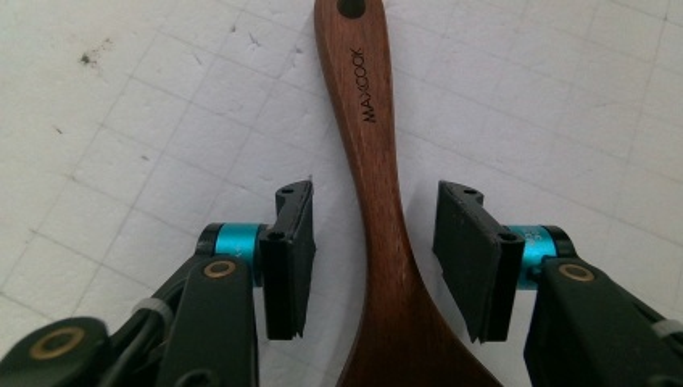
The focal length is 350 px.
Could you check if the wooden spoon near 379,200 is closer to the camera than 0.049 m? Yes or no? No.
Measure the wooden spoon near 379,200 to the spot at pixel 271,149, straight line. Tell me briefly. Roughly 0.046 m.
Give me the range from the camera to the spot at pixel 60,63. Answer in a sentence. Its depth is about 0.124 m.
